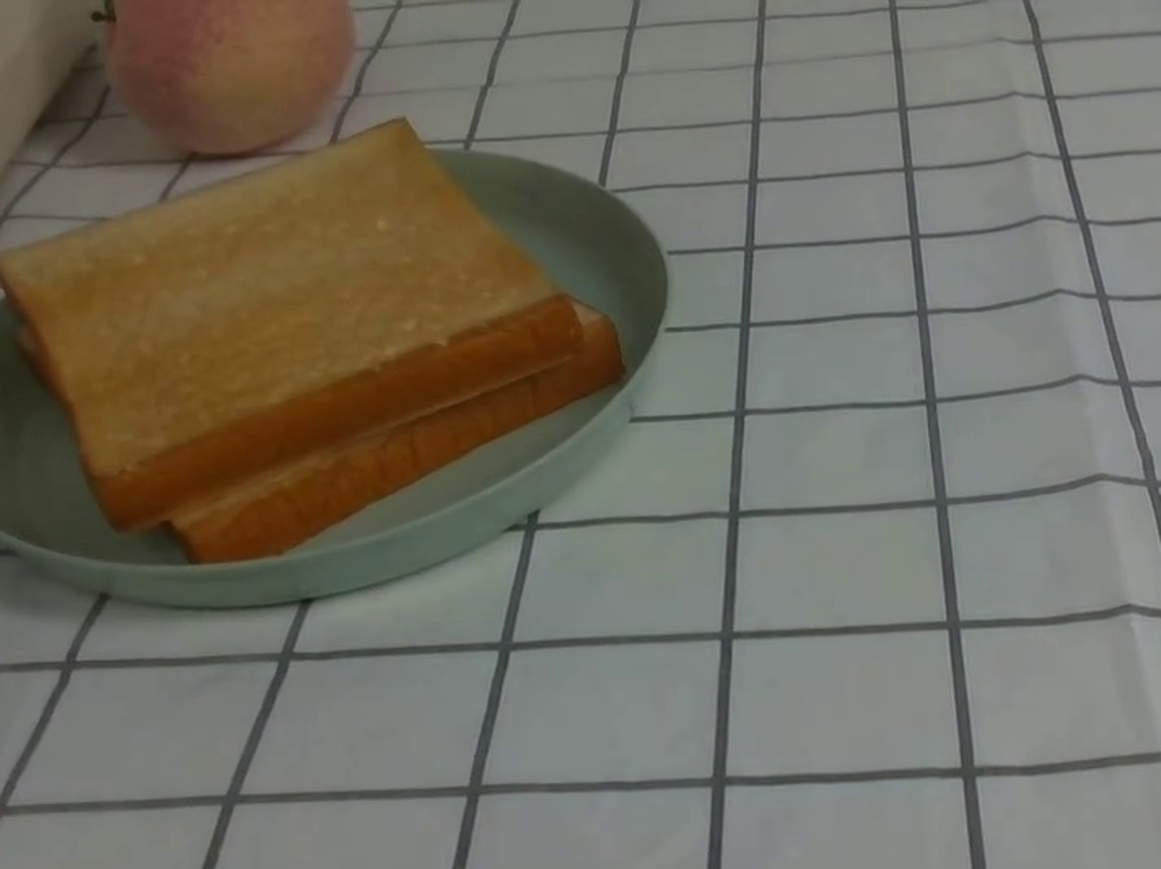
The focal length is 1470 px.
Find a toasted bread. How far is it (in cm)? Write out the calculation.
Pixel: (274, 310)
Opposite edges: (57, 398), (494, 223)
Span in pixels = sqrt((494 - 57)^2 + (398 - 223)^2) = 471 px
Physical span ≈ 10.9 cm
Distance from the camera = focal length * physical span / span in pixels = 1470 * 10.9 / 471 = 34.0 cm
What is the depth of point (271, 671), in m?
0.313
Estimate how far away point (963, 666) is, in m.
0.294
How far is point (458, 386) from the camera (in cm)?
33.8
